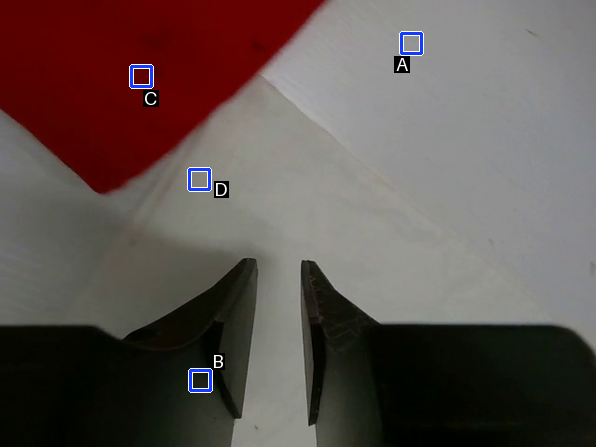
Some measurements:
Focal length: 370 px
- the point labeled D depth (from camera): 16.3 cm
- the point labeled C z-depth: 11.9 cm
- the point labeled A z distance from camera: 18.7 cm
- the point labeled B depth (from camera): 6.7 cm
